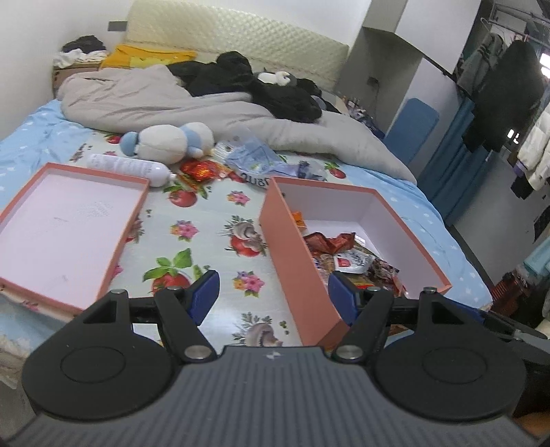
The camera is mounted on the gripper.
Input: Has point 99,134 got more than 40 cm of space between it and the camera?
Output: Yes.
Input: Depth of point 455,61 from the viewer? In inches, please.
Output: About 58.9 in.
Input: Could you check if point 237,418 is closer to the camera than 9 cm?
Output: Yes.
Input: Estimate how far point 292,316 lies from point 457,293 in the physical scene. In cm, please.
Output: About 55.3 cm.
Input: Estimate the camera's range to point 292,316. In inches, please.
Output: About 16.9 in.
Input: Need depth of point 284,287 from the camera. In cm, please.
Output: About 46.6 cm.
